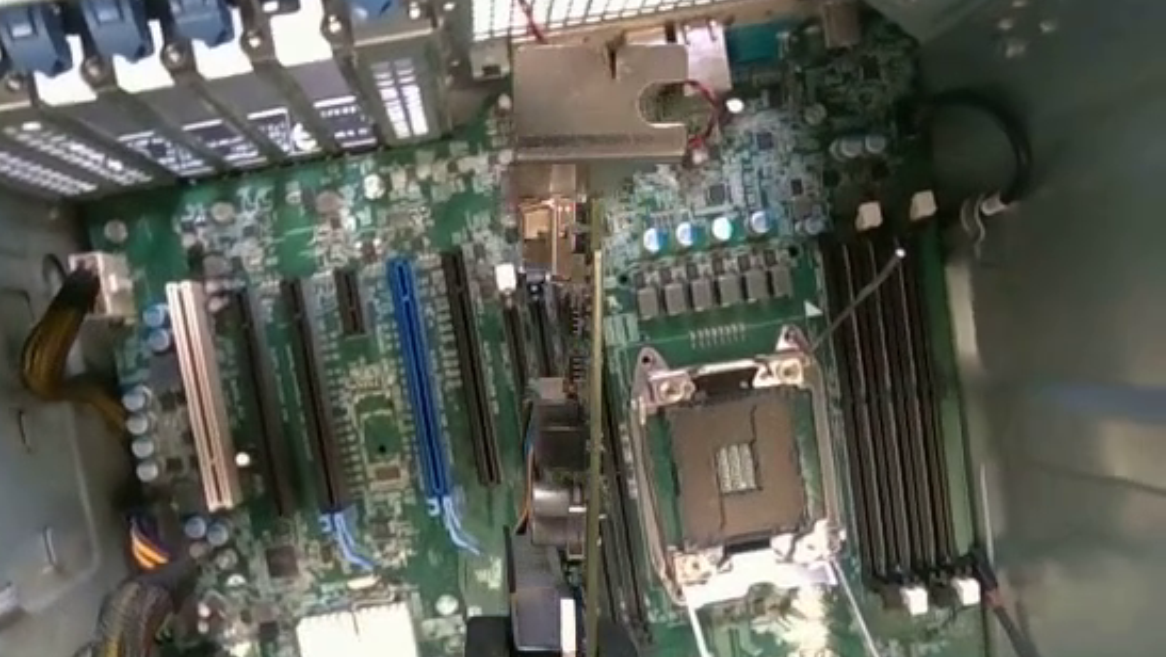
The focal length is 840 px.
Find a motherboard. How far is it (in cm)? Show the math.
Position in the image: (352, 355)
Edge pixels: (140, 485), (954, 379)
Size in the image = √((954 − 140)² + (485 − 379)²) = 821 px
Physical size ≈ 31.9 cm
Distance from the camera = focal length × physical size ÷ size in the image = 840 × 31.9 ÷ 821 = 32.6 cm
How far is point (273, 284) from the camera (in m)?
0.323
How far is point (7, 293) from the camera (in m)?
0.273
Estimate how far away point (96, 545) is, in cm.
30.4
